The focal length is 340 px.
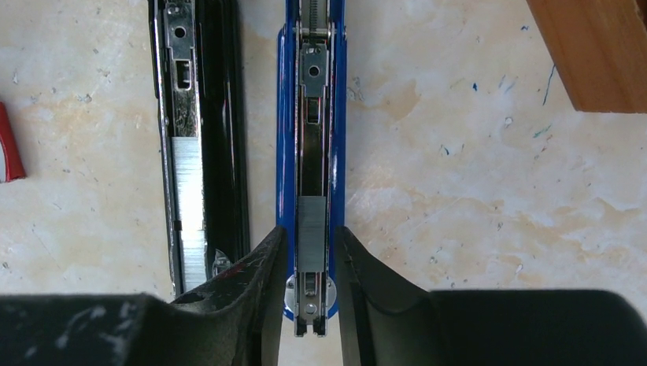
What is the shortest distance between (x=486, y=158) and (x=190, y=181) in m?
0.146

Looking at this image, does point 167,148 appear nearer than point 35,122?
Yes

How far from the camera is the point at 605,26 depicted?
0.133 metres

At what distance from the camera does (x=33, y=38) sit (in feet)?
0.505

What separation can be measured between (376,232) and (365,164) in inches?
1.50

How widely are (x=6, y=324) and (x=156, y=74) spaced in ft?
0.398

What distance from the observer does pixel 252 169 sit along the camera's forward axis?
0.568 feet

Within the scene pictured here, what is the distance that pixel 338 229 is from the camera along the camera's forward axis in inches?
5.63

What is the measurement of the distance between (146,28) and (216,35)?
4.1 centimetres

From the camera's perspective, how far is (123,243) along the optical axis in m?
0.178

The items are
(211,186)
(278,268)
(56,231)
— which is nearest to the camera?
(278,268)

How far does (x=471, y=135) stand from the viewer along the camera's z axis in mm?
175

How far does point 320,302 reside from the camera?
15.6cm

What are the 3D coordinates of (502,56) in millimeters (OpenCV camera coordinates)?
(88, -63, 168)

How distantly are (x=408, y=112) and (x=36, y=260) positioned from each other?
0.688ft

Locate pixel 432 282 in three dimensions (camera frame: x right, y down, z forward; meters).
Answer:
(0.062, 0.056, 0.193)

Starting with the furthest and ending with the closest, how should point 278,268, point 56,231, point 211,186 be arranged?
1. point 56,231
2. point 211,186
3. point 278,268

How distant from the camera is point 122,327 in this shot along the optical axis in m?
0.032

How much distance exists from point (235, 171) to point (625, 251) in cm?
22.4

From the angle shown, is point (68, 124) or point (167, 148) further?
point (68, 124)

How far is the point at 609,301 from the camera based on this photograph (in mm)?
34

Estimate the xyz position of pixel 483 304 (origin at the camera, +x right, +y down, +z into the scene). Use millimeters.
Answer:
(16, 12, 34)

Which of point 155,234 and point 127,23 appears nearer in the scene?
point 127,23
